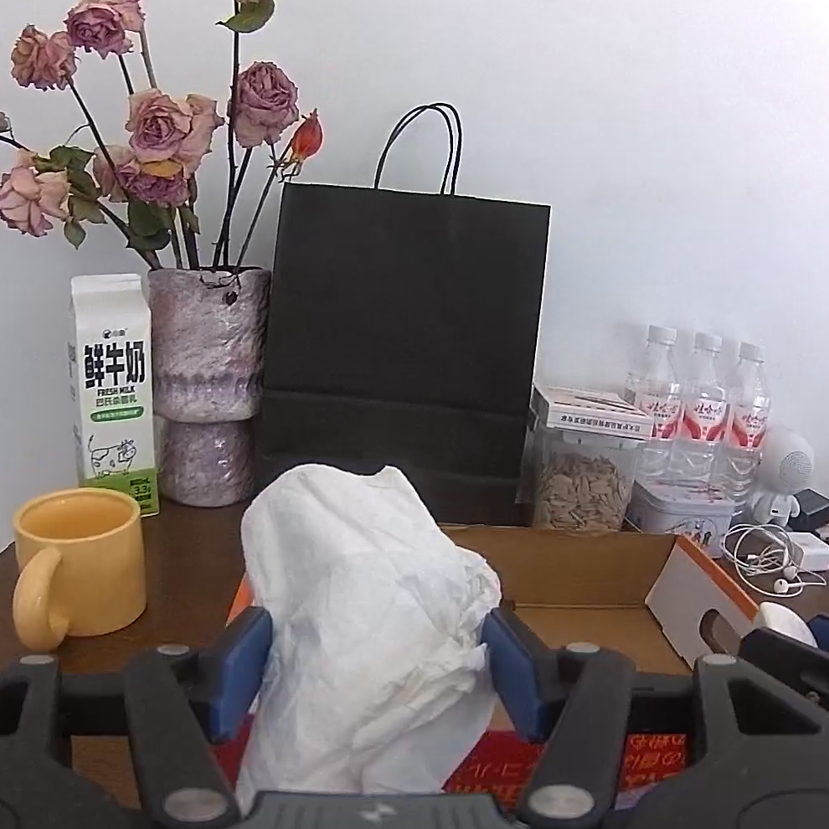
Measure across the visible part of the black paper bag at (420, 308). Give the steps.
True size ≈ 25.1 cm
Edge pixels: (271, 292), (537, 322)
Size in the image = √((537 − 271)² + (322 − 292)²) = 268 px
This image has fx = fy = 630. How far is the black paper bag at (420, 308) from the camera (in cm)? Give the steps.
Depth = focal length × true size / size in the image = 630 × 25.1 / 268 = 59.0 cm
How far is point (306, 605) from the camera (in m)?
0.141
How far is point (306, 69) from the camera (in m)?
0.593
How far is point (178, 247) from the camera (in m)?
0.548
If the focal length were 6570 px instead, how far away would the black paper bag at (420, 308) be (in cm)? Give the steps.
Depth = focal length × true size / size in the image = 6570 × 25.1 / 268 = 615.3 cm
